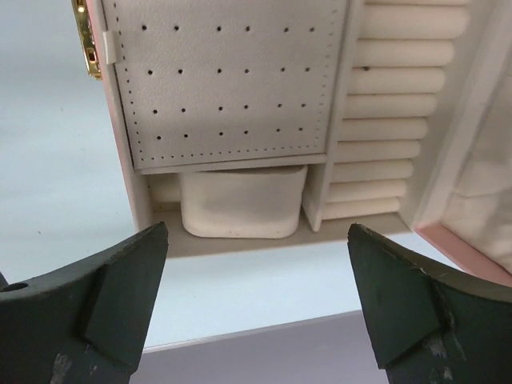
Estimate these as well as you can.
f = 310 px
> how far till the fingertips are even with the gold clasp at pixel <81, 35>
(Unit: m)
approximately 0.038 m
> how far left-right is the gold clasp at pixel <81, 35> relative to the hand
(Unit: m)
left 0.066 m
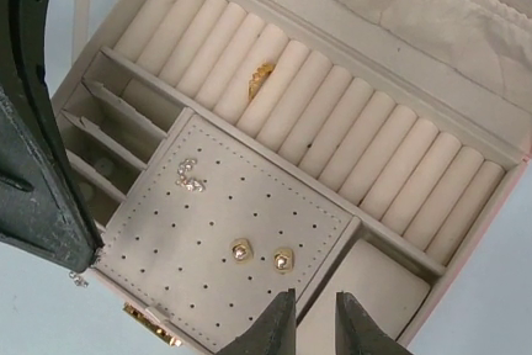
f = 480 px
> how far till the fingertips are even with the cream cushion at pixel <377, 295>
(Unit: m)
approximately 0.047 m
> how far left-right is the gold clasp at pixel <152, 326> relative to the hand
(Unit: m)
left 0.085 m
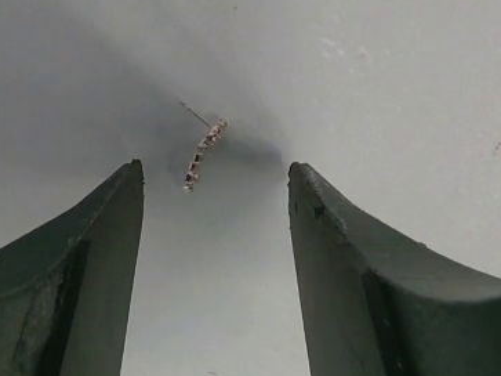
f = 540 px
> how far till the fingertips are even with the mixed jewelry at pixel <199, 156>
(Unit: m)
approximately 0.007 m
> how far left-right is the mixed jewelry at pixel <199, 156> relative to the hand
(Unit: m)
left 0.004 m
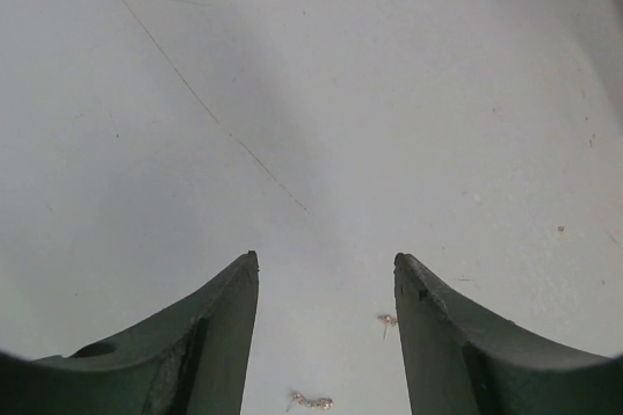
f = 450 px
> how far till the fingertips are even with the small stud at pixel <386, 321>
(Unit: m)
approximately 0.044 m
> how far left-right is the small stud at pixel <386, 321> relative to the hand
(Unit: m)
right 0.037 m
